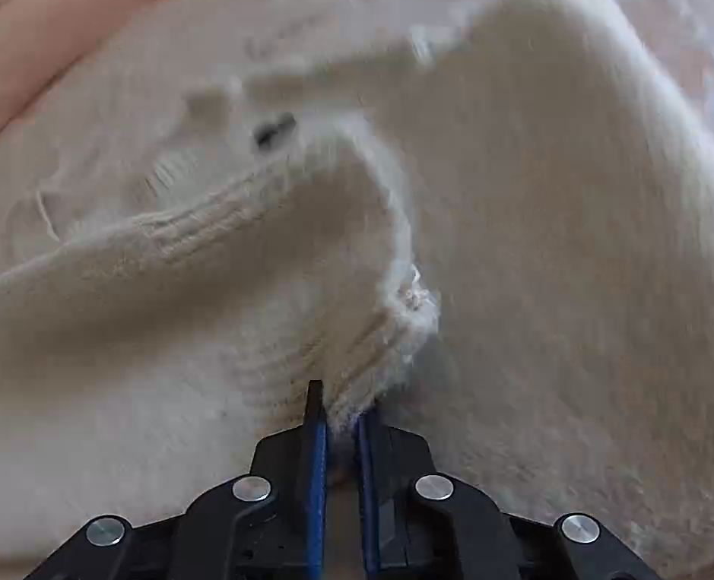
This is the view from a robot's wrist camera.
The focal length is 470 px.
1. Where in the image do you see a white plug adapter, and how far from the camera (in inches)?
not in this picture
2. Point to a cream knit sweater, then give the depth in inches.
(x=604, y=243), 3.7 in
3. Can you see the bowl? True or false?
false
4. Depth of the spot at (x=630, y=282) from the viewer? Answer in inches. Digits only.
3.4
